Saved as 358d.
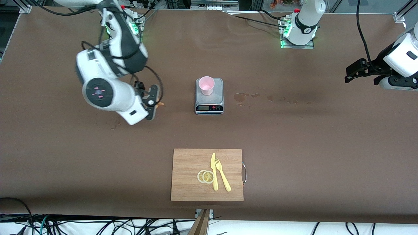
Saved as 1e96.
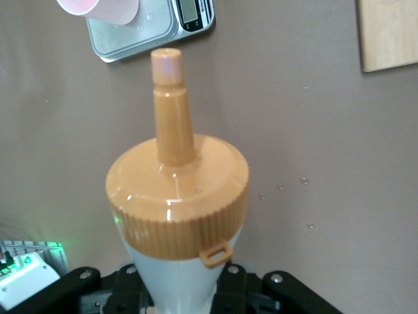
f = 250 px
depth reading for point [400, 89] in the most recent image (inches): 12.1
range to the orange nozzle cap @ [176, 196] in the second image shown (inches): 3.1
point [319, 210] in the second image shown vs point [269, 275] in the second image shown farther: point [319, 210] in the second image shown
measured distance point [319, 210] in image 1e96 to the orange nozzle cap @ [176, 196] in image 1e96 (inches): 13.4
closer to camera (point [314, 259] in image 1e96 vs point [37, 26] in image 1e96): point [314, 259] in image 1e96
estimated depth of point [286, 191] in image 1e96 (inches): 14.9
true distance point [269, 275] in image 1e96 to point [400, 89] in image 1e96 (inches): 12.4
